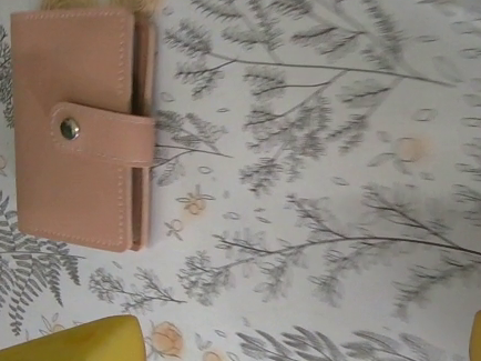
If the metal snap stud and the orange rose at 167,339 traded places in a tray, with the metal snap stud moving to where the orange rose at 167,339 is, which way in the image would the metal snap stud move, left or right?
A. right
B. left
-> A.
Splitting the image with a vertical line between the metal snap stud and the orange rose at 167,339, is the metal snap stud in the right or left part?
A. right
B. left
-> B.
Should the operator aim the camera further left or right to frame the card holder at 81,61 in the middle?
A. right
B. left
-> B.
